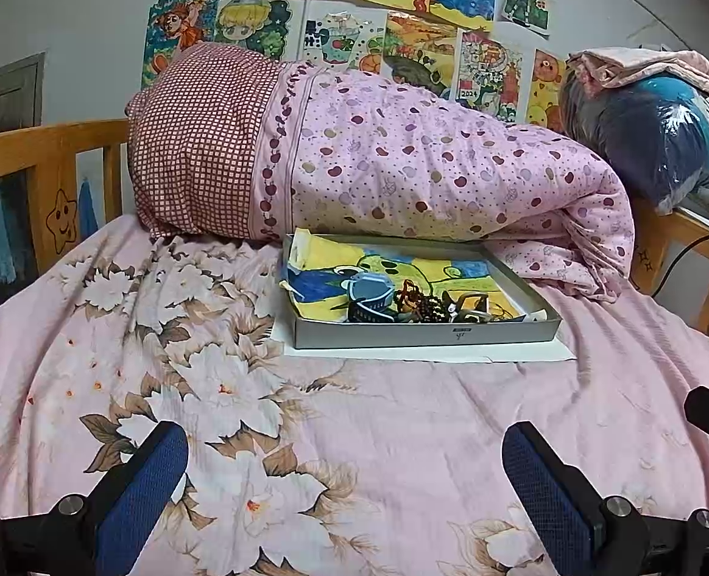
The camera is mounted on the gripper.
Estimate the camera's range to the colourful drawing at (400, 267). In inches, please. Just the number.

23.0

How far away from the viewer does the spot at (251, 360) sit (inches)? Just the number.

13.2

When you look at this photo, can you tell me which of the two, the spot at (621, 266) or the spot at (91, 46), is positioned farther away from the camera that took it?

spot at (91, 46)

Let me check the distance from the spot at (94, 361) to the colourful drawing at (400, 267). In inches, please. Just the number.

17.6

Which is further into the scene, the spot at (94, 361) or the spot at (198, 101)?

spot at (198, 101)

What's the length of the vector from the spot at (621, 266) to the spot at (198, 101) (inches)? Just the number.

30.8

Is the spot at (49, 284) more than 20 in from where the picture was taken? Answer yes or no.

no

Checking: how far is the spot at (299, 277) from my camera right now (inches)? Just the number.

20.0

